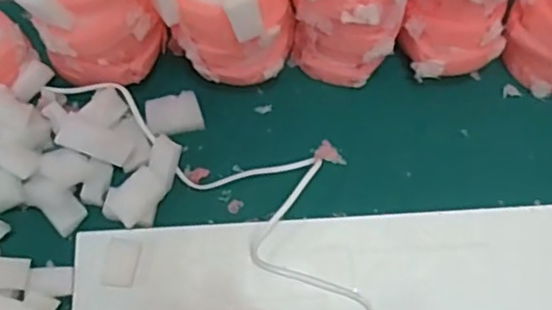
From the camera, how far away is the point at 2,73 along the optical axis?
24.71 inches

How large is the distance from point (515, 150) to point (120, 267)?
0.403 m

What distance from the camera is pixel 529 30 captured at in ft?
2.113

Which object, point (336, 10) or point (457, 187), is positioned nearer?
point (336, 10)

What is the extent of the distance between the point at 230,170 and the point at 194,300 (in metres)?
0.133

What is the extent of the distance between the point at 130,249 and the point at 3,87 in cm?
19.7

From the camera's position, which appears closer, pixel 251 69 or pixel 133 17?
pixel 133 17

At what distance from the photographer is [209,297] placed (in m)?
0.580

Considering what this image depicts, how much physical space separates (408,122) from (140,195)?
279mm

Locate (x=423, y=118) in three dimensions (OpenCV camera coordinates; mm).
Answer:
(152, -38, 677)

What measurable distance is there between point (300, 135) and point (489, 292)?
230mm

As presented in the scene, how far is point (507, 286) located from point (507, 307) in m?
0.019

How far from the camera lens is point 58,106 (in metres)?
0.627

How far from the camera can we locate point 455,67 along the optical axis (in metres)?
0.653

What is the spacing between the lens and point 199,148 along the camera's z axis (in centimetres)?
65.0

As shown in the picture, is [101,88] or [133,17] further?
[101,88]

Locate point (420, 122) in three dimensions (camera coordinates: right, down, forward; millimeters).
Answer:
(148, -34, 675)

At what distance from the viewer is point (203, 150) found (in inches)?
25.59

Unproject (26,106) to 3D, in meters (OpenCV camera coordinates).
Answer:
(-0.241, -0.047, 0.635)

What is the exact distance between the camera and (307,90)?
67.8 cm

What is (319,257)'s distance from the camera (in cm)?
60.2
